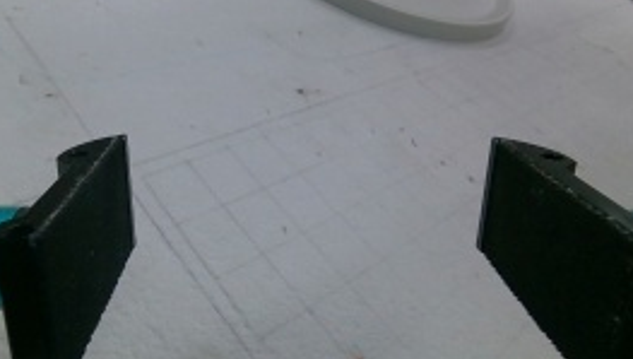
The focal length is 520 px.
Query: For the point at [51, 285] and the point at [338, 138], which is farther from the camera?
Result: point at [338, 138]
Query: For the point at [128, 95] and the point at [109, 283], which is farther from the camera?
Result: point at [128, 95]
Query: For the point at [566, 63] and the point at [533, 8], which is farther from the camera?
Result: point at [533, 8]
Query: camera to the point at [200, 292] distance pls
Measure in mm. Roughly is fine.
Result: 162
